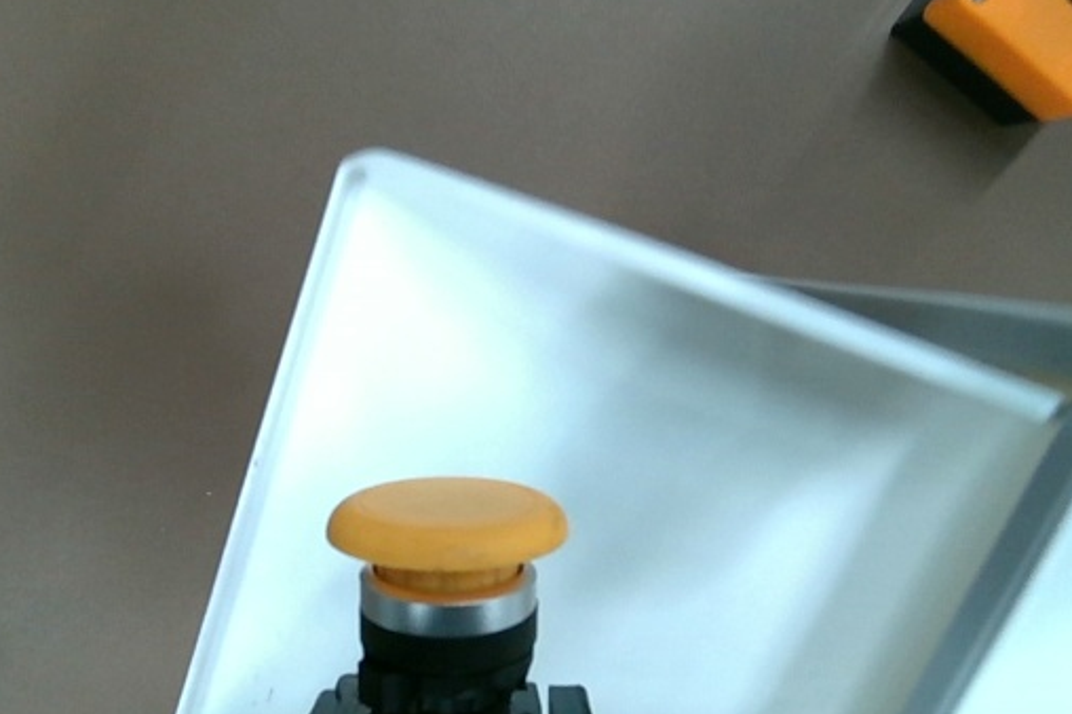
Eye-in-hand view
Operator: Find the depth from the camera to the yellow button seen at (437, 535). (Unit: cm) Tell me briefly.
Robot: 12.6cm from the camera.
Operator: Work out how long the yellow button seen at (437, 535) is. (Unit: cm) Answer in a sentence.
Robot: That's around 3.7cm.
